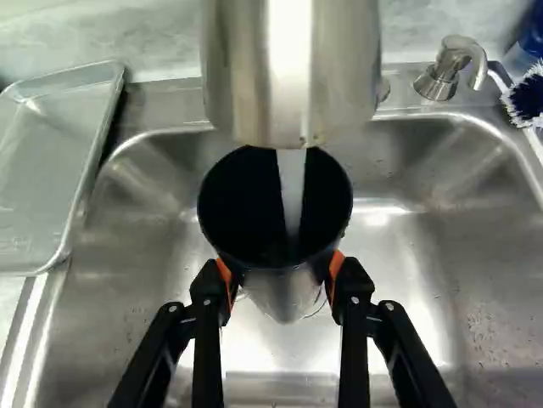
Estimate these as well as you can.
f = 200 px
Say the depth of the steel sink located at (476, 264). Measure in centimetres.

28.5 centimetres

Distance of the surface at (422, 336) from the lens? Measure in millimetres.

333 millimetres

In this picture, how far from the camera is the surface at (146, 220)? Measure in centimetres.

31.8 centimetres

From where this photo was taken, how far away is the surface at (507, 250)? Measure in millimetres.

242 millimetres

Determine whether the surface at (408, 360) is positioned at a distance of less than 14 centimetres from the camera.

Yes

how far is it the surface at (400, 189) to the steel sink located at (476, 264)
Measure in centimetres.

15.9 centimetres

